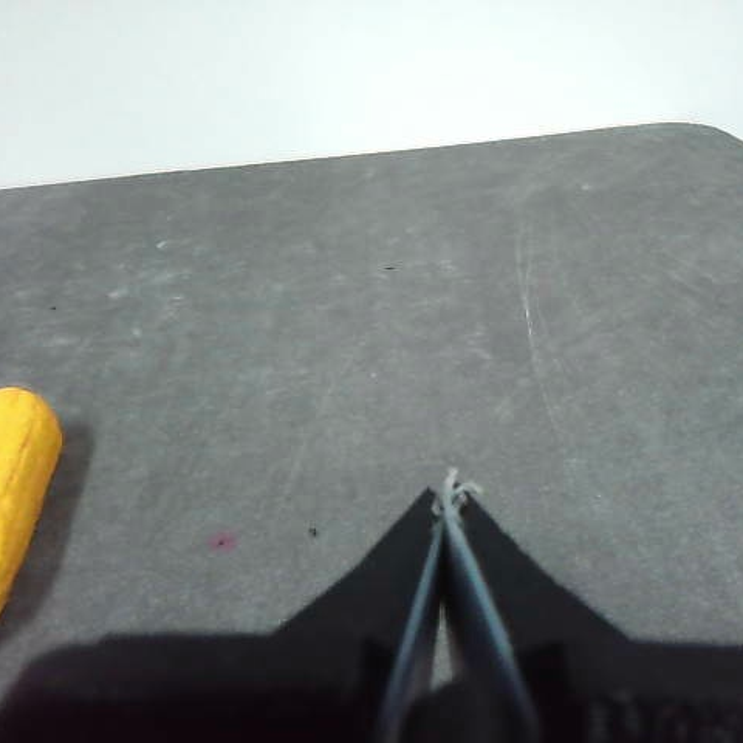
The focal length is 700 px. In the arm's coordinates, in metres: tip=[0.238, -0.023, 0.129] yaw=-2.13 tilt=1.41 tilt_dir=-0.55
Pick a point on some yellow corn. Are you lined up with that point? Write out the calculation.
Yellow corn: at (3, 432)
Spot straight below the gripper: below the picture
Error right in the picture ≈ -0.193 m
Error up in the picture ≈ 0.152 m
Picture right, in the arm's axes = (cos(yaw), sin(yaw)) = (cos(-2.13), sin(-2.13)) = (-0.531, -0.848)
Picture up, in the arm's axes = (-sin(yaw), cos(yaw)) = (0.848, -0.531)
Move = error right · picture right + error up · picture up = -0.193 · (-0.531, -0.848) + 0.152 · (0.848, -0.531) = (0.231, 0.083) m
New position = tip + move = (0.238, -0.023) + (0.231, 0.083) = (0.469, 0.060) m
Length of the move = √(0.231² + 0.083²) = 0.245 m
Lined up (within 0.02 m)? 0.245 ≥ 0.02, so no
